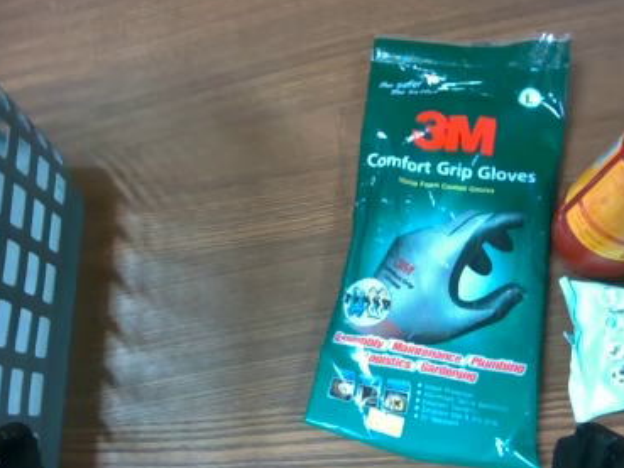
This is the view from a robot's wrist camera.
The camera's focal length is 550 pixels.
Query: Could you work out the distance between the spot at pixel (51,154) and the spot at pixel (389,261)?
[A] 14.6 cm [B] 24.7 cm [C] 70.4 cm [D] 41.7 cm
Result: B
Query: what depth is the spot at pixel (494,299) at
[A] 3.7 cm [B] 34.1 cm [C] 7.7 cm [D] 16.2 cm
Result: B
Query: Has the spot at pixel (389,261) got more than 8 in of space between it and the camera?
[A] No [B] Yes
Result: B
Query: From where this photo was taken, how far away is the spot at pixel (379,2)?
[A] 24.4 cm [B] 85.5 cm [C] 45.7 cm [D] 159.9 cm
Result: C
